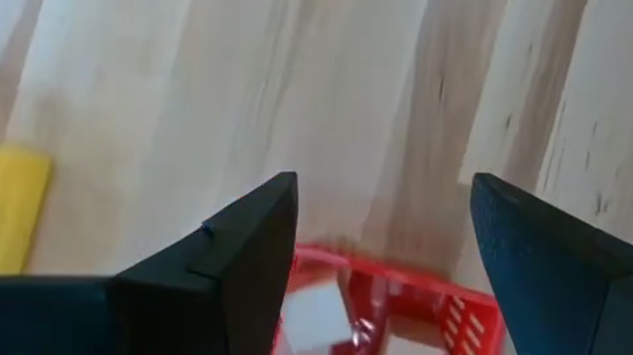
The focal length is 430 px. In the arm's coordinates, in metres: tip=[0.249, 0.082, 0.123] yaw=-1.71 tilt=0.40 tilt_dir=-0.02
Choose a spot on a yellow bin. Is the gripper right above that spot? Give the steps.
Yellow bin: at (5, 170)
Spot straight below the gripper: (382, 164)
Error right in the image ≈ -0.187 m
Error up in the image ≈ -0.001 m
Image right, in the arm's axes = (cos(yaw), sin(yaw)) = (cos(-1.71), sin(-1.71)) = (-0.139, -0.990)
Image up, in the arm's axes = (-sin(yaw), cos(yaw)) = (0.990, -0.139)
Move = error right × image right + error up × image up = -0.187 × (-0.139, -0.990) + (-0.001) × (0.990, -0.139) = (0.025, 0.185) m
Goal = tip + move = (0.249, 0.082) + (0.025, 0.185) = (0.274, 0.267) m
Length of the move = √(0.025² + 0.185²) = 0.187 m
Lined up (within 0.02 m)? 0.187 ≥ 0.02, so no
